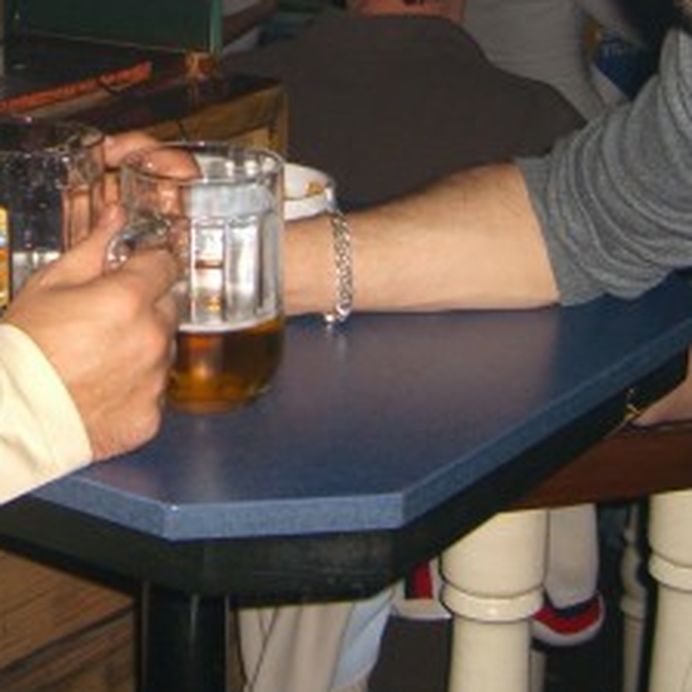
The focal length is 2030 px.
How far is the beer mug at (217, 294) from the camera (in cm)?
111.6
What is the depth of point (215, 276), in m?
1.072
